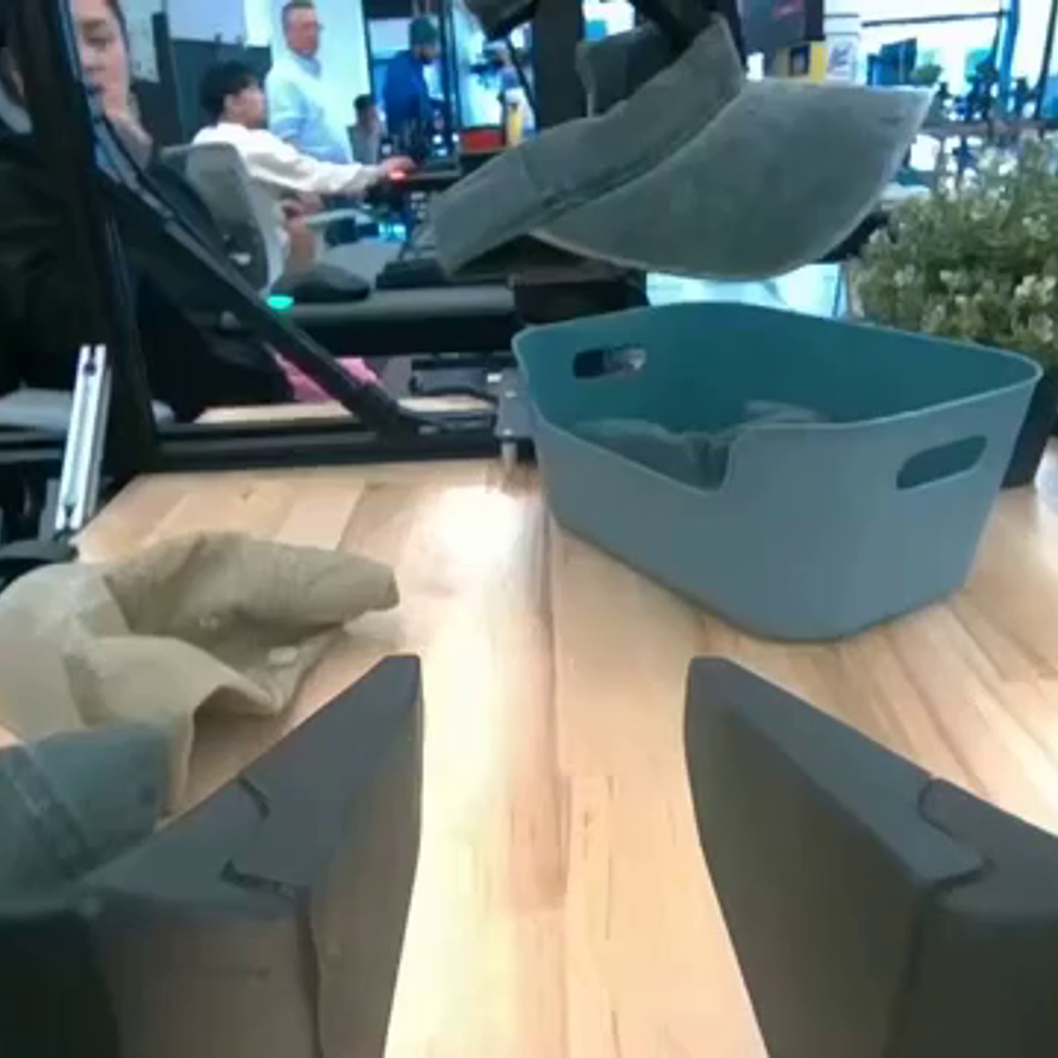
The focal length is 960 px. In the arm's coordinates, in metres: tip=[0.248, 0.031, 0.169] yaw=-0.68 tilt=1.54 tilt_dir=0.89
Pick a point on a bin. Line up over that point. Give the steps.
Bin: pixel (777, 442)
Going straight down, the gripper lands: below the picture
Offset right in the picture ≈ 0.115 m
Offset up in the picture ≈ 0.303 m
Picture right, in the arm's axes = (cos(yaw), sin(yaw)) = (cos(-0.68), sin(-0.68)) = (0.778, -0.629)
Picture up, in the arm's axes = (-sin(yaw), cos(yaw)) = (0.629, 0.778)
Move = offset right × picture right + offset up × picture up = 0.115 × (0.778, -0.629) + 0.303 × (0.629, 0.778) = (0.280, 0.163) m
Target = tip + move = (0.248, 0.031) + (0.280, 0.163) = (0.528, 0.194) m
Distance to move = √(0.280² + 0.163²) = 0.324 m
Already lined up (within 0.02 m)? 0.324 ≥ 0.02, so no
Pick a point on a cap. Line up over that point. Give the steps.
Cap: pixel (689, 148)
Going straight down, the gripper lands: below the picture
Offset right in the picture ≈ 0.087 m
Offset up in the picture ≈ 0.363 m
Picture right, in the arm's axes = (cos(yaw), sin(yaw)) = (cos(-0.68), sin(-0.68)) = (0.778, -0.629)
Picture up, in the arm's axes = (-sin(yaw), cos(yaw)) = (0.629, 0.778)
Move = offset right × picture right + offset up × picture up = 0.087 × (0.778, -0.629) + 0.363 × (0.629, 0.778) = (0.296, 0.228) m
Target = tip + move = (0.248, 0.031) + (0.296, 0.228) = (0.544, 0.259) m
Distance to move = √(0.296² + 0.228²) = 0.374 m
Already lined up (within 0.02 m)? 0.374 ≥ 0.02, so no
